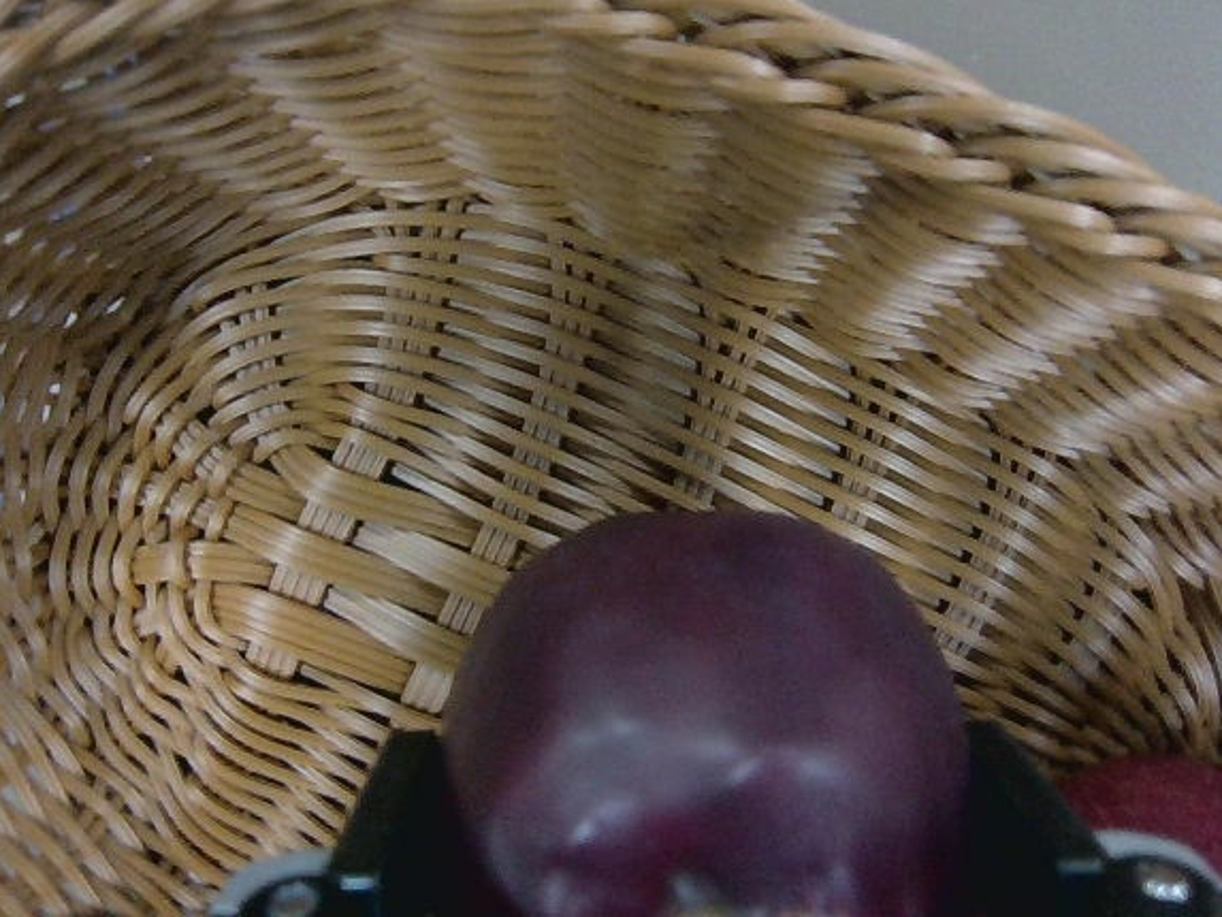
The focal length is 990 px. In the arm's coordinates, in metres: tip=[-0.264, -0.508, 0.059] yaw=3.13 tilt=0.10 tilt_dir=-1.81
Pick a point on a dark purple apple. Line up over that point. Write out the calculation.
Dark purple apple: pixel (704, 715)
Spot straight below the gripper: (689, 762)
Offset right in the image ≈ 0.000 m
Offset up in the image ≈ 0.017 m
Image right, in the arm's axes = (cos(yaw), sin(yaw)) = (cos(3.13), sin(3.13)) = (-1.000, 0.012)
Image up, in the arm's axes = (-sin(yaw), cos(yaw)) = (-0.012, -1.000)
Move = offset right × image right + offset up × image up = 0.000 × (-1.000, 0.012) + 0.017 × (-0.012, -1.000) = (0.000, -0.017) m
Target = tip + move = (-0.264, -0.508) + (0.000, -0.017) = (-0.264, -0.525) m
Length of the move = √(0.000² + (-0.017)²) = 0.017 m
Lined up before the move (within 0.02 m)? 0.017 < 0.02, so yes
